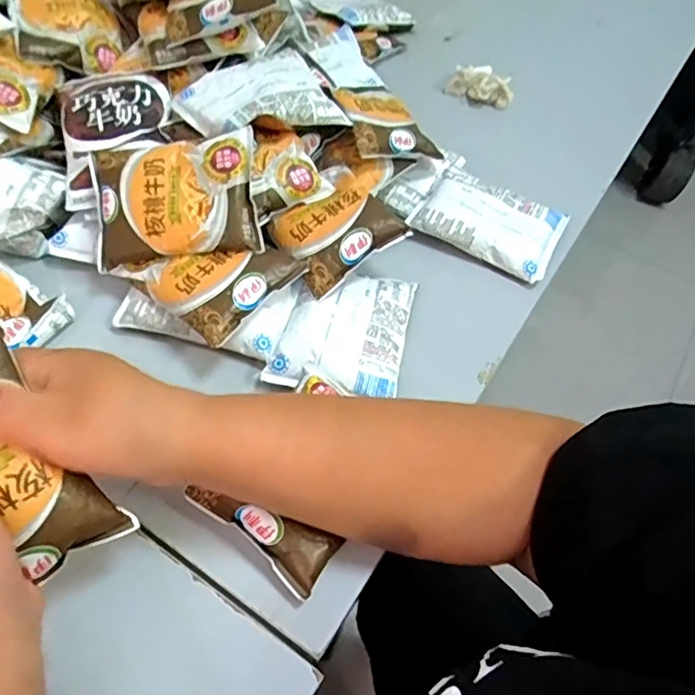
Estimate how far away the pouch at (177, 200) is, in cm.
44.1
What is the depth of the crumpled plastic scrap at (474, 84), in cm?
66.5
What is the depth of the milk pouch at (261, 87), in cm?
48.4
